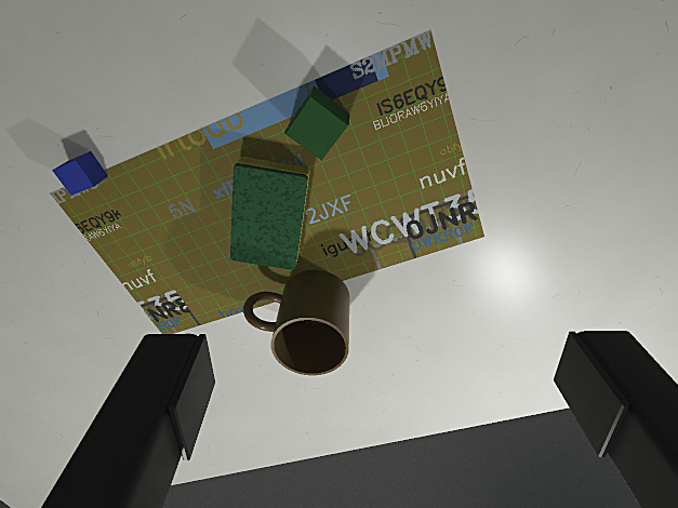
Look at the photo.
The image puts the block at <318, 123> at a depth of 35.9 centimeters.
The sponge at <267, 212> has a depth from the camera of 41.8 centimeters.
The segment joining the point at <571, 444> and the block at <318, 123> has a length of 203.6 centimeters.
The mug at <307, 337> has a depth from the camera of 49.5 centimeters.
